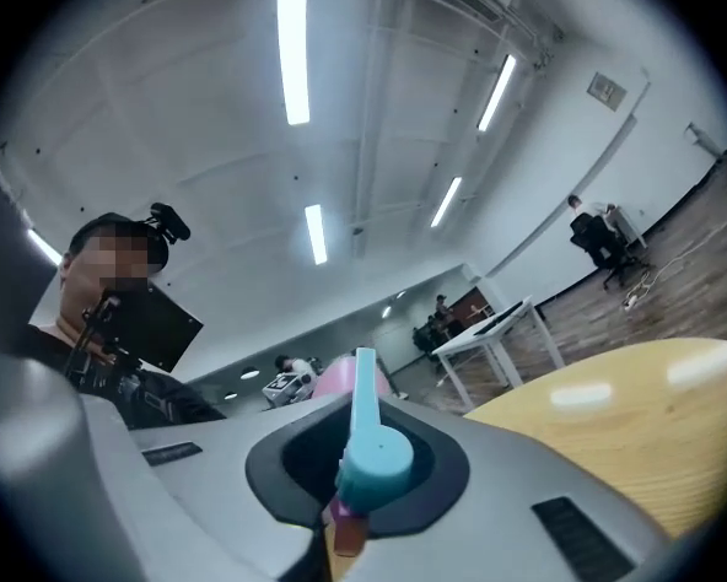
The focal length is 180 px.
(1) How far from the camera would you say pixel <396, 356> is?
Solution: About 560.8 centimeters.
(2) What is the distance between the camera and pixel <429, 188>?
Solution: About 435.6 centimeters.
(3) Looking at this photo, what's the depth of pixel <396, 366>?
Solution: About 547.2 centimeters.
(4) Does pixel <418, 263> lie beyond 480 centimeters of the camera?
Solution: Yes.
